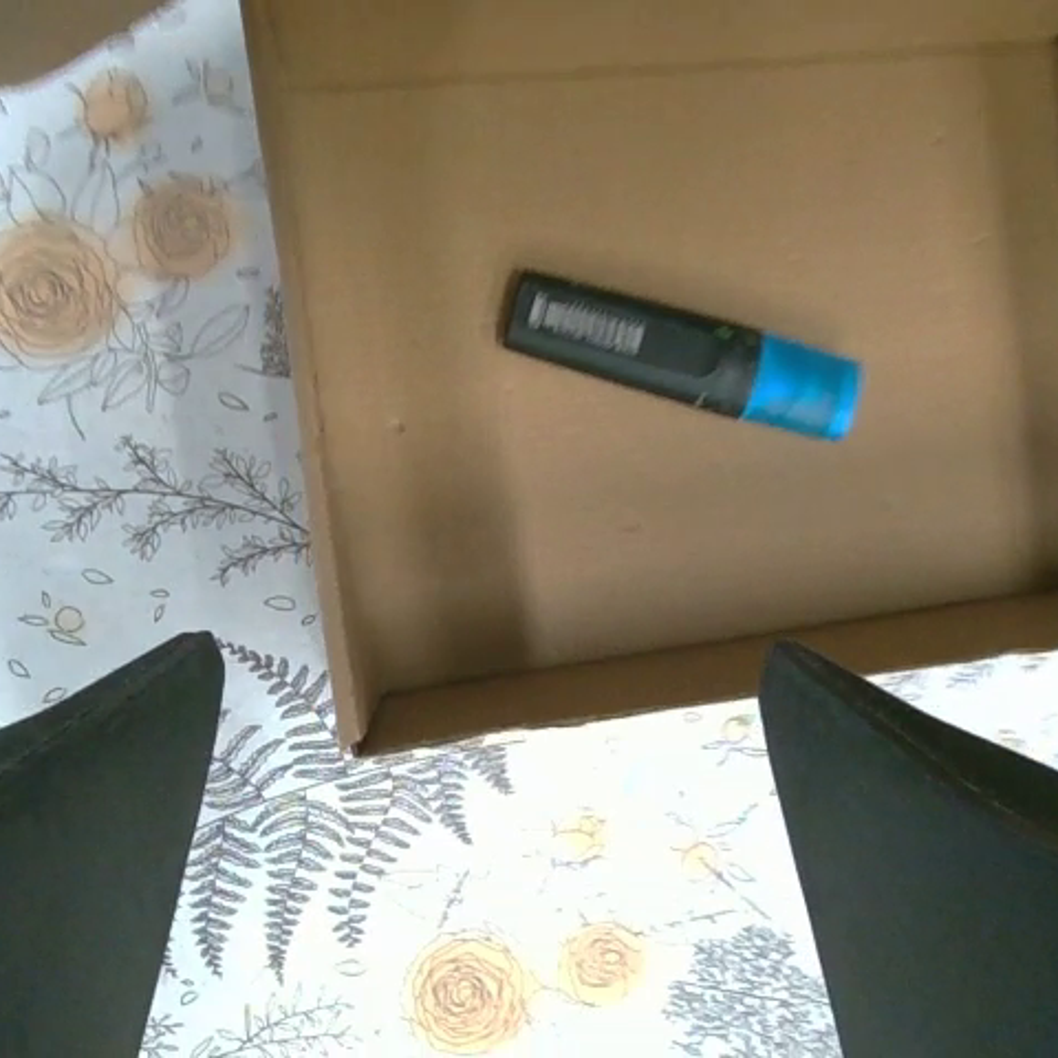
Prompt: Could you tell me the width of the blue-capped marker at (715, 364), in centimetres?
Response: 2.5cm.

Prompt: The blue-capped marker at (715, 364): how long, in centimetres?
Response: 10.6cm.

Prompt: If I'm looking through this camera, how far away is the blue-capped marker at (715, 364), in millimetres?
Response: 273mm.

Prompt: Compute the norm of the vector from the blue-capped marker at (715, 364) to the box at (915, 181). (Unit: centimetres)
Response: 9.9cm.

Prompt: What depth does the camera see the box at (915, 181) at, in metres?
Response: 0.300m.

